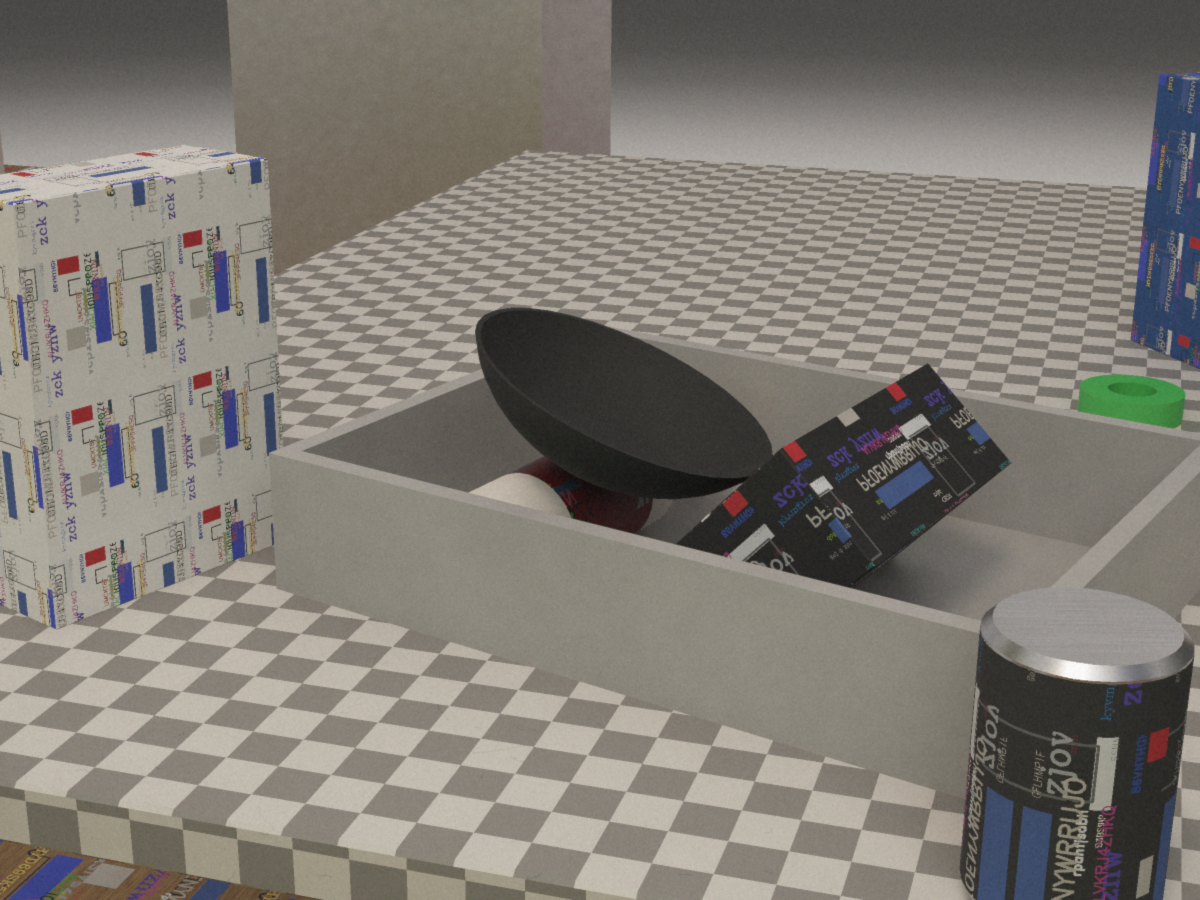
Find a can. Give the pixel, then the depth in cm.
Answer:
[1074,747], 61.4 cm

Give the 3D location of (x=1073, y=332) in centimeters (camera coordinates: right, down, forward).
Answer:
(37.4, -9.3, 141.6)

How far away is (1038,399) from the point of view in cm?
125.0

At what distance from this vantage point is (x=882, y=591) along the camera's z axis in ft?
3.047

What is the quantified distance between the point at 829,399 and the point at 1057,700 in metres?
0.457

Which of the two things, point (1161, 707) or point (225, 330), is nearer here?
point (1161, 707)

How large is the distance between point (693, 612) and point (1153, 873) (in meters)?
0.230

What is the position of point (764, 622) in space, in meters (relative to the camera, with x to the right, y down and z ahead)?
(0.070, 0.074, 0.769)

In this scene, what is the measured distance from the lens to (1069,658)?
2.007 feet

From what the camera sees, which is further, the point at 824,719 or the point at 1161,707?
the point at 824,719

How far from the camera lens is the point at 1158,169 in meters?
1.340

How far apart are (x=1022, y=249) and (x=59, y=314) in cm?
107.5

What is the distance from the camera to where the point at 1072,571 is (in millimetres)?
772

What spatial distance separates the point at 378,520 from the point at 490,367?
0.093m

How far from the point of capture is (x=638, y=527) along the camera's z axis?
973 mm

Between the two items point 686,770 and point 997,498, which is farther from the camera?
point 997,498

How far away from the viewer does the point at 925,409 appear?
35.30 inches

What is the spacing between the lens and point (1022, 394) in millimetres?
1261
